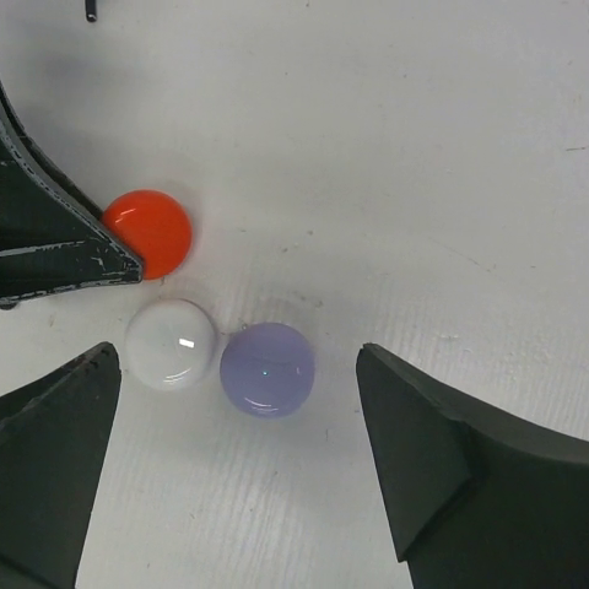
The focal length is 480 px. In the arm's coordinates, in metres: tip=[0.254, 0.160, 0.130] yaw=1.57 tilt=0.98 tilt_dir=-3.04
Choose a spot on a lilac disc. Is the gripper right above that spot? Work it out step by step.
Lilac disc: at (268, 365)
Where the gripper would land: (267, 349)
Error right in the image ~ 0.000 m
Error up in the image ~ -0.007 m
Image right, in the arm's axes = (cos(yaw), sin(yaw)) = (cos(1.57), sin(1.57)) = (0.001, 1.000)
Image up, in the arm's axes = (-sin(yaw), cos(yaw)) = (-1.000, 0.001)
Move = error right * image right + error up * image up = 0.000 * (0.001, 1.000) + (-0.007) * (-1.000, 0.001) = (0.007, 0.000) m
Goal = tip + move = (0.254, 0.160) + (0.007, 0.000) = (0.261, 0.160) m
Distance to move = sqrt(0.007**2 + 0.000**2) = 0.007 m
Lined up (within 0.02 m)? 0.007 < 0.02, so yes
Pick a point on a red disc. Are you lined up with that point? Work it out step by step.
Red disc: at (147, 220)
Where the gripper would land: (267, 349)
Error right in the image ~ -0.060 m
Error up in the image ~ 0.065 m
Image right, in the arm's axes = (cos(yaw), sin(yaw)) = (cos(1.57), sin(1.57)) = (0.001, 1.000)
Image up, in the arm's axes = (-sin(yaw), cos(yaw)) = (-1.000, 0.001)
Move = error right * image right + error up * image up = -0.060 * (0.001, 1.000) + 0.065 * (-1.000, 0.001) = (-0.065, -0.060) m
Goal = tip + move = (0.254, 0.160) + (-0.065, -0.060) = (0.189, 0.100) m
Distance to move = sqrt((-0.065)**2 + (-0.060)**2) = 0.088 m
Lined up (within 0.02 m)? 0.088 >= 0.02, so no
